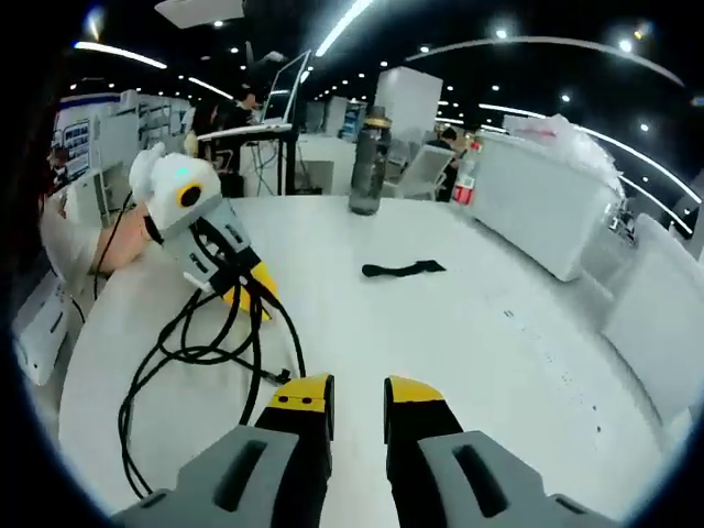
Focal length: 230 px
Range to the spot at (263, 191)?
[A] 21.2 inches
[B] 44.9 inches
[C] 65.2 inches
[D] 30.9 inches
[C] 65.2 inches
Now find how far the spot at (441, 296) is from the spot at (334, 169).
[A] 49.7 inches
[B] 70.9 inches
[B] 70.9 inches
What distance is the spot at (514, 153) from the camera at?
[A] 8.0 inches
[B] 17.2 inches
[B] 17.2 inches
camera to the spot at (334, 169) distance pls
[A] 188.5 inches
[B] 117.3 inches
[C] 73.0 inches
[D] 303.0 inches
[C] 73.0 inches
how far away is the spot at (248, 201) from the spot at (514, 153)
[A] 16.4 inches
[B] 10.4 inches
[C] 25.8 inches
[C] 25.8 inches
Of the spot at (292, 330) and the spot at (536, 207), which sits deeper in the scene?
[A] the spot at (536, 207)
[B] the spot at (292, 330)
[A] the spot at (536, 207)
